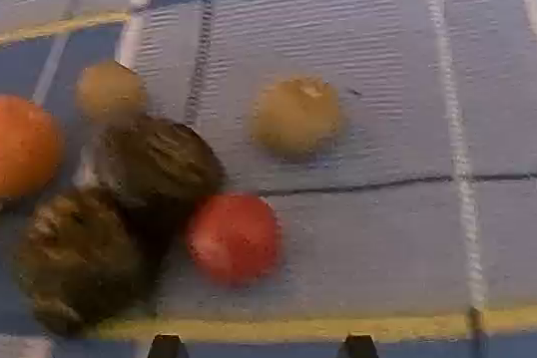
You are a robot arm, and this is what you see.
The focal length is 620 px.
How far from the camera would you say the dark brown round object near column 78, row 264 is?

Roughly 17.0 cm.

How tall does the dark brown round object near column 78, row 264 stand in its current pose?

It stands 2.6 cm high.

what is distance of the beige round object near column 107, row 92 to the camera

About 22.1 cm.

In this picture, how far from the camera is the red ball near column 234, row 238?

16.6 cm, roughly.

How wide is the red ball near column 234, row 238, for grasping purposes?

Around 2.7 cm, I'd say.

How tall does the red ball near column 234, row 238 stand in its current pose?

Its top is 2.0 cm up.

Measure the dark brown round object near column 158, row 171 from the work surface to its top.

I'd say 3.2 cm.

